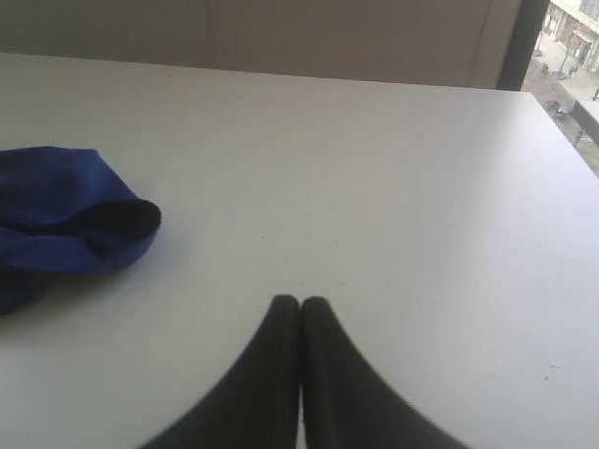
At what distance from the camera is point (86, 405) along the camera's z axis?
278 millimetres

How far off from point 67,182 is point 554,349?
0.385 metres

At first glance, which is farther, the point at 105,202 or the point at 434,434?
the point at 105,202

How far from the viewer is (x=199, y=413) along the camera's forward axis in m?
0.071

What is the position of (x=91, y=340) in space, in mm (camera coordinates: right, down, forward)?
(-133, 75, 314)

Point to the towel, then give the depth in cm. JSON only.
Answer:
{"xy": [54, 211], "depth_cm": 38.4}

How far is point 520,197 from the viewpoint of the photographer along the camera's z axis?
18.62 inches

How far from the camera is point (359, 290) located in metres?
0.360

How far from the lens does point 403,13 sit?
2.792ft

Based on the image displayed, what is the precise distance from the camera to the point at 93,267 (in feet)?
1.137

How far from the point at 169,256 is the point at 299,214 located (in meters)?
0.120

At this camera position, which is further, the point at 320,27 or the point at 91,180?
the point at 320,27

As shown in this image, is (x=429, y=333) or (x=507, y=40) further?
(x=507, y=40)

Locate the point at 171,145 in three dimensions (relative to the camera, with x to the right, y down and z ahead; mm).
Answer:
(-141, -87, 529)

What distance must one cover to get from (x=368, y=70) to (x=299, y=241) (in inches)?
23.75

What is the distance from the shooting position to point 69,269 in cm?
34.0

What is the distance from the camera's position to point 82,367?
0.298 m

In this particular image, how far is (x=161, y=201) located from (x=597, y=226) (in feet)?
1.293
